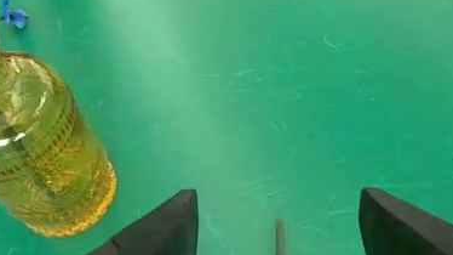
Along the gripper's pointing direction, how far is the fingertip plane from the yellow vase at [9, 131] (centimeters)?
6.4 cm.
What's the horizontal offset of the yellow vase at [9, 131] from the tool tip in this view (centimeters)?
10.9 cm to the left.
